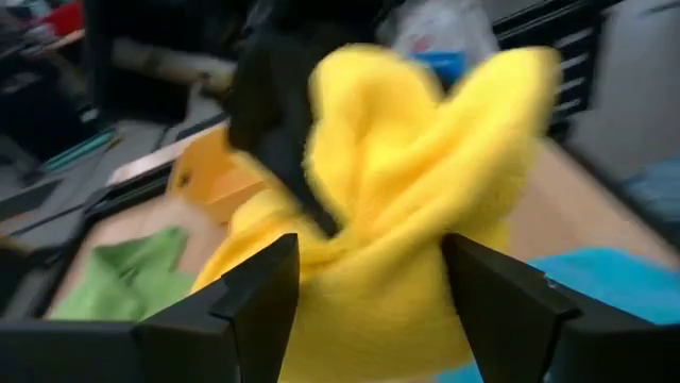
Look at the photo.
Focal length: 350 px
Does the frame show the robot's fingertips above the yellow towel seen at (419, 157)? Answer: No.
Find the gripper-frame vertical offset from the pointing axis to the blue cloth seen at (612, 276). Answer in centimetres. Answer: Go 8.8 centimetres down.
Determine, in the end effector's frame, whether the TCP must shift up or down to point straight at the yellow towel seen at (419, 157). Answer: Go up.
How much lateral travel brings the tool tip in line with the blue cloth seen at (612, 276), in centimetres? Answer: Maybe 19.1 centimetres to the right.
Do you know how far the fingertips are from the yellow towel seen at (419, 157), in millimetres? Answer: It measures 34 millimetres.
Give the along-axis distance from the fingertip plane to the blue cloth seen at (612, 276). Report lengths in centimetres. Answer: Approx. 12.3 centimetres.
